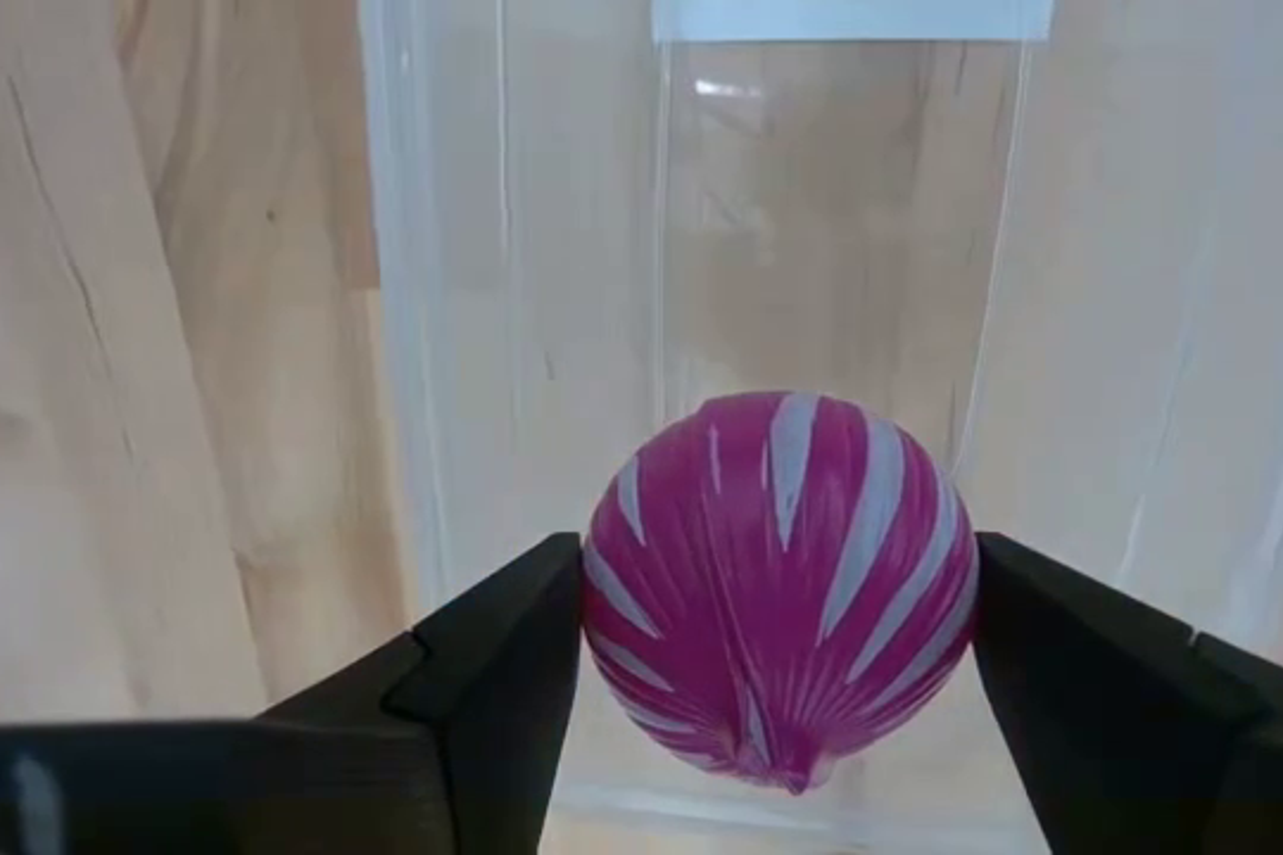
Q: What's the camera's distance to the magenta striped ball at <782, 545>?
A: 9 cm
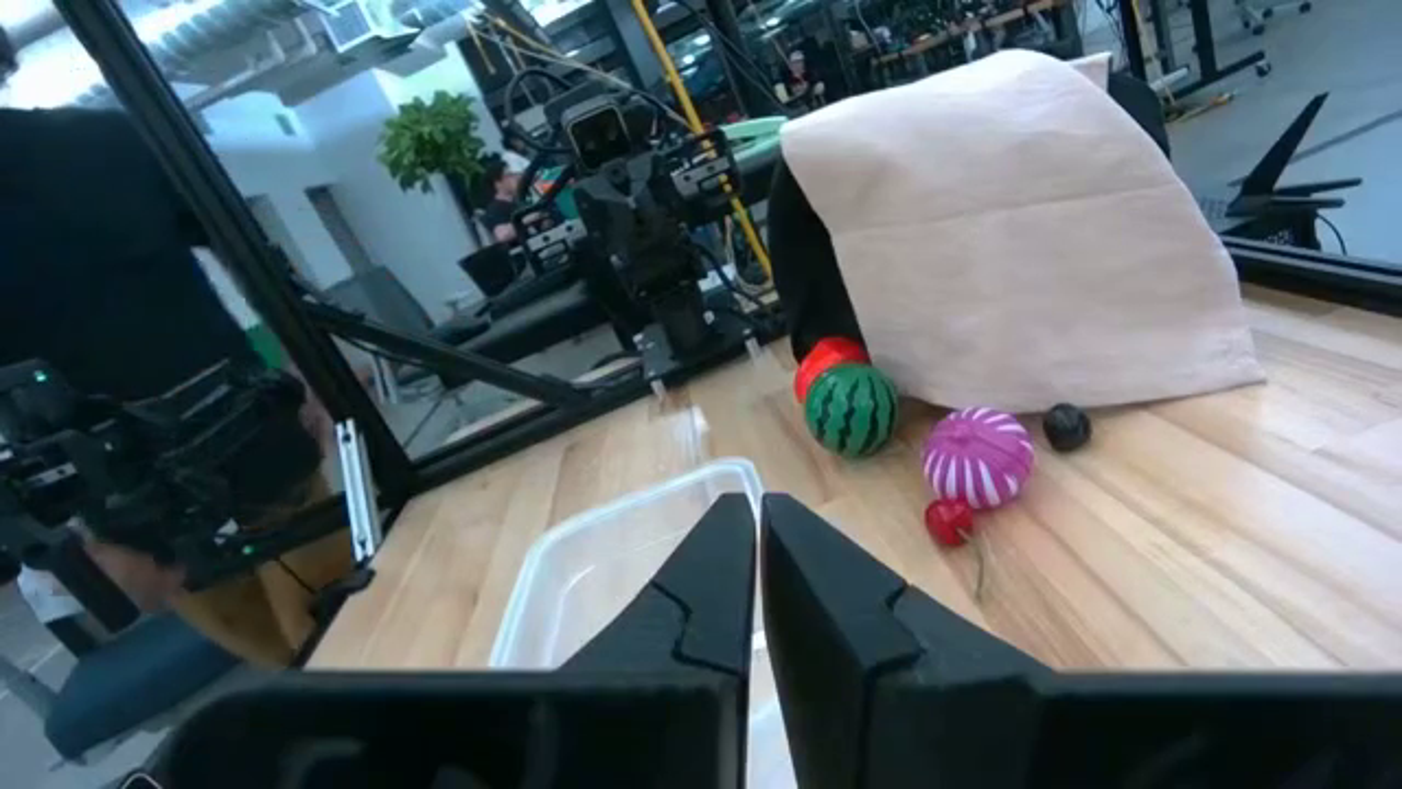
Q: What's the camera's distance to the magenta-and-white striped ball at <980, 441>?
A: 37 cm
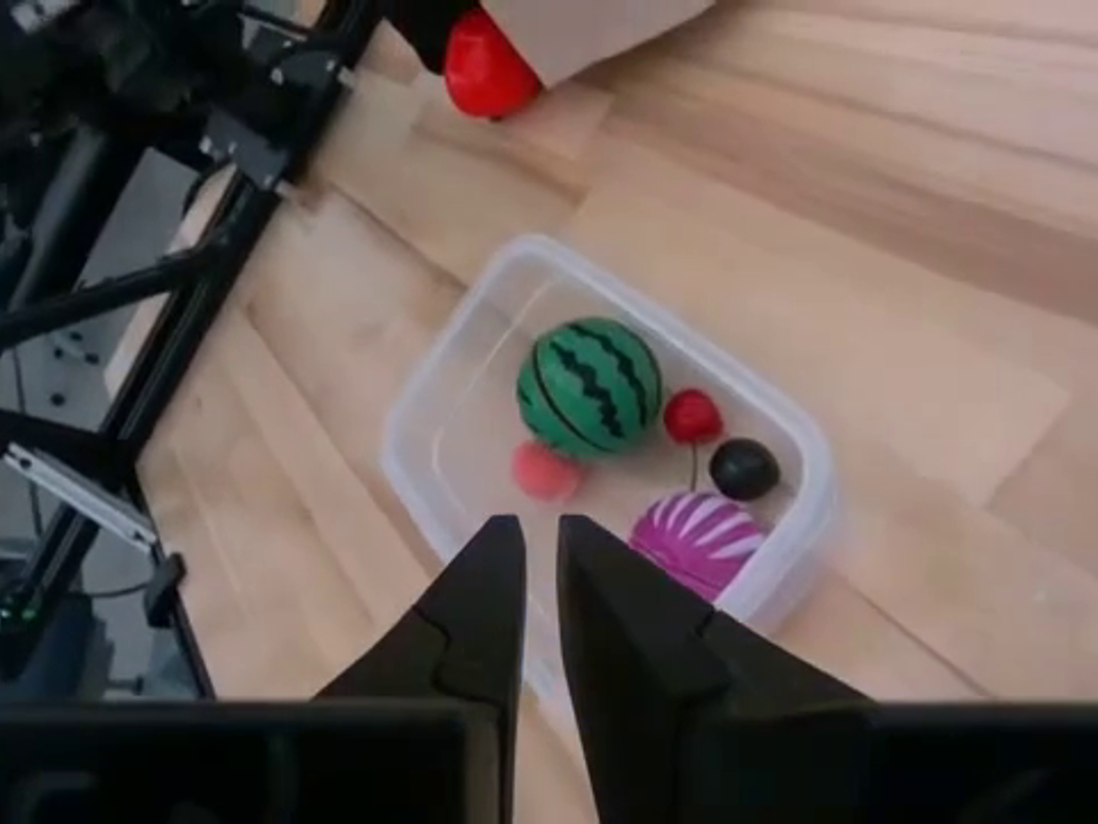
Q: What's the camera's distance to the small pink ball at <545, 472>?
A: 34 cm
